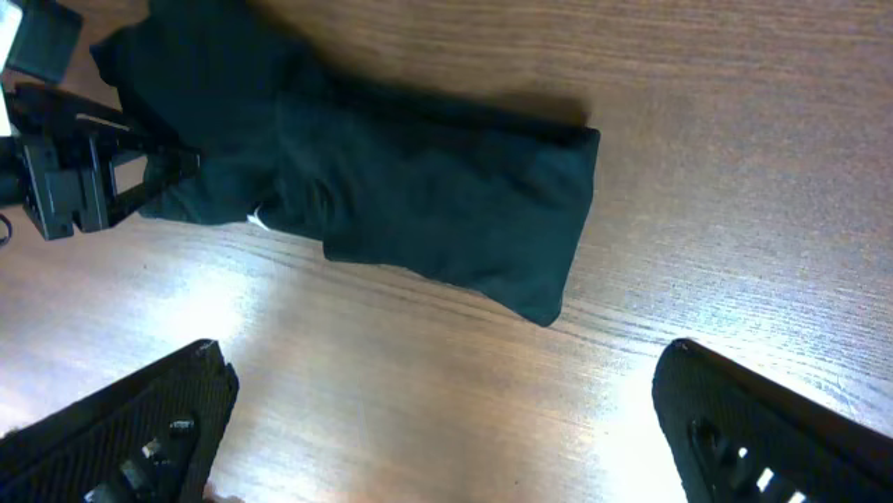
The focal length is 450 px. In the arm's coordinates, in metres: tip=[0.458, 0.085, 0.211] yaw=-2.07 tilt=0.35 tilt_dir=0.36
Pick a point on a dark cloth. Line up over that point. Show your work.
Dark cloth: at (436, 183)
Going straight down, the gripper lands at: (529, 246)
Offset right in the image ≈ -0.058 m
Offset up in the image ≈ 0.037 m
Image right, in the arm's axes = (cos(yaw), sin(yaw)) = (cos(-2.07), sin(-2.07)) = (-0.479, -0.878)
Image up, in the arm's axes = (-sin(yaw), cos(yaw)) = (0.878, -0.479)
Move = offset right × image right + offset up × image up = -0.058 × (-0.479, -0.878) + 0.037 × (0.878, -0.479) = (0.060, 0.033) m
New position = tip + move = (0.458, 0.085) + (0.060, 0.033) = (0.518, 0.118) m
Distance to move = √(0.060² + 0.033²) = 0.068 m
Lined up before the move (within 0.02 m)? 0.068 ≥ 0.02, so no
